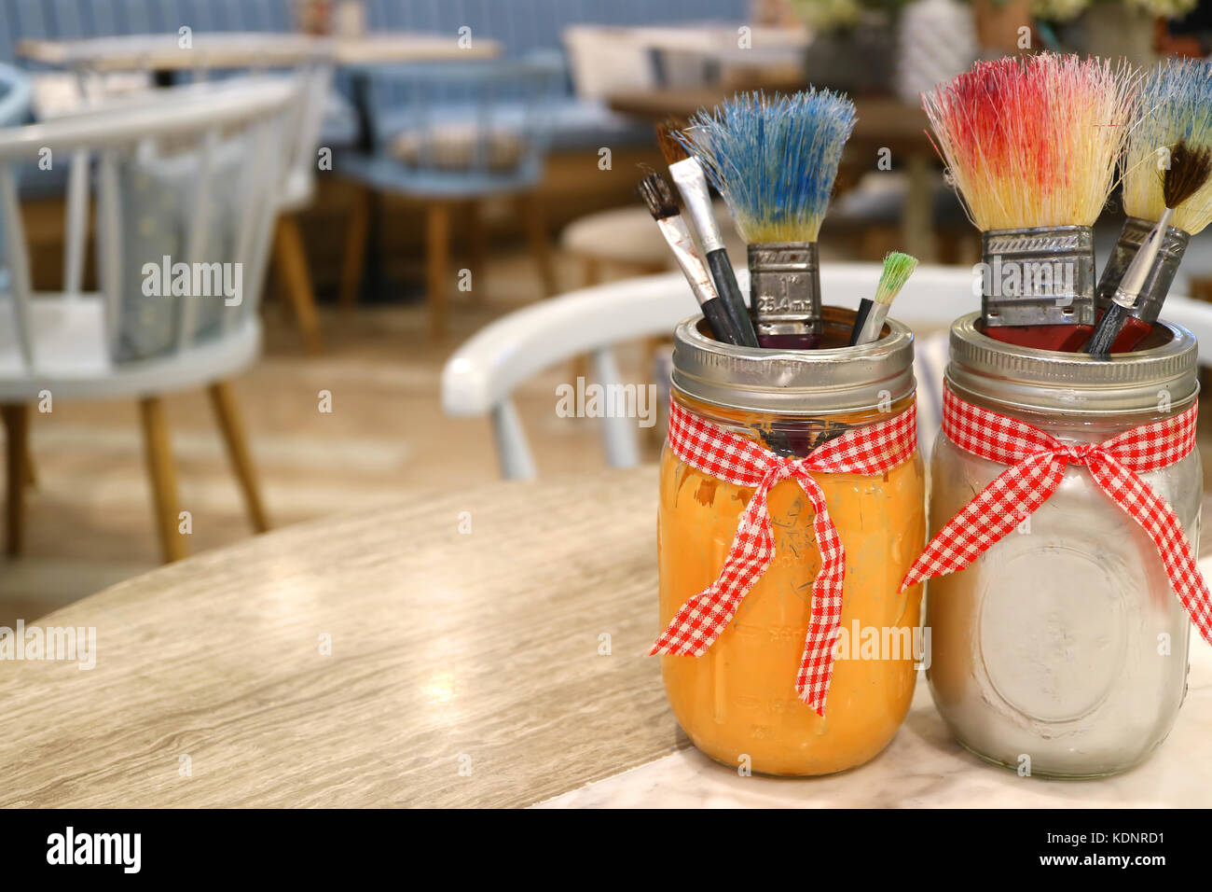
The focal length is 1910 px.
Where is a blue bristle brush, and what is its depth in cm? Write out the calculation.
Pixel: (776, 197)
Edges: (768, 97), (791, 347)
Span in pixels = √((791 − 768)² + (347 − 97)²) = 251 px
Actual span ≈ 8.9 cm
Depth = focal length × actual span ÷ span in pixels = 1910 × 8.9 ÷ 251 = 67.7 cm
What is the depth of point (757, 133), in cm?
67.0
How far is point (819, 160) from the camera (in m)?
0.673
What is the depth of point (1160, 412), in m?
0.663
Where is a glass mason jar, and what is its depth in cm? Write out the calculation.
Pixel: (780, 598)
Edges: (791, 773), (828, 307)
Span in pixels = √((828 − 791)² + (773 − 307)²) = 467 px
Actual span ≈ 16.9 cm
Depth = focal length × actual span ÷ span in pixels = 1910 × 16.9 ÷ 467 = 69.1 cm
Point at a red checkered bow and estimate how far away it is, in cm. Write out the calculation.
Pixel: (762, 534)
Edges: (701, 656), (819, 444)
Span in pixels = √((819 − 701)² + (656 − 444)²) = 243 px
Actual span ≈ 8.5 cm
Depth = focal length × actual span ÷ span in pixels = 1910 × 8.5 ÷ 243 = 66.8 cm
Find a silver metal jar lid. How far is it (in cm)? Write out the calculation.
Pixel: (1073, 371)
Edges: (946, 369), (1196, 379)
Span in pixels = √((1196 − 946)² + (379 − 369)²) = 250 px
Actual span ≈ 8.6 cm
Depth = focal length × actual span ÷ span in pixels = 1910 × 8.6 ÷ 250 = 65.7 cm
